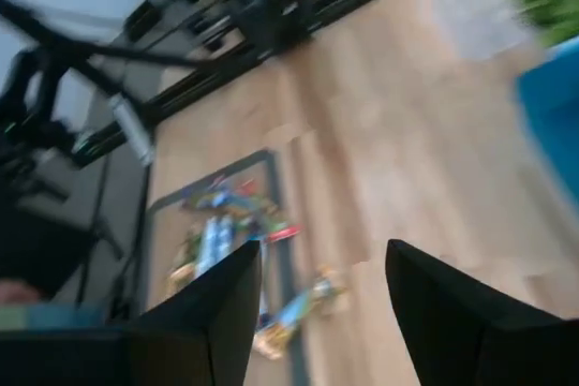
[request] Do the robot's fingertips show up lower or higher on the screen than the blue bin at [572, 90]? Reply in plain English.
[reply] In the camera image, the robot's fingertips appear lower than the blue bin at [572, 90].
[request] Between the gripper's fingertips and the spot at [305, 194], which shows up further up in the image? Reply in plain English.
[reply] The spot at [305, 194] is further up in the image.
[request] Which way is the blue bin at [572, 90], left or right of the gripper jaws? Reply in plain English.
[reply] The side of the gripper that the blue bin is on is the right.
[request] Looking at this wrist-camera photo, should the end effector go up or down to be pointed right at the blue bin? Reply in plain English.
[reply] In the camera picture, the jaws need to travel toward the blue bin by going up.
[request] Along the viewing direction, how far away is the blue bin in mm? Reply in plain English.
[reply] From where the picture was taken, the blue bin is about 364 mm away.
